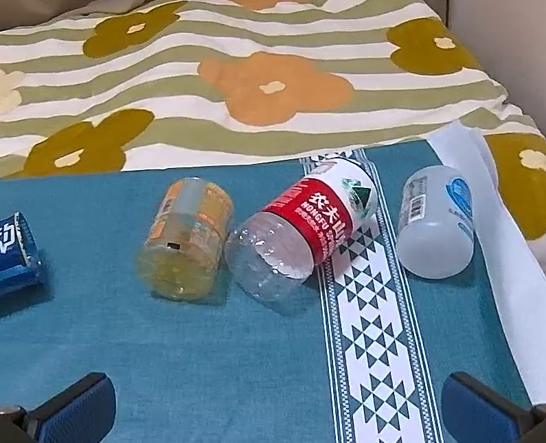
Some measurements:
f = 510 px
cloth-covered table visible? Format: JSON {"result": true}
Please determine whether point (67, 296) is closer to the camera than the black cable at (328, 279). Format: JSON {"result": null}
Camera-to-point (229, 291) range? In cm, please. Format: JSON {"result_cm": 39.3}
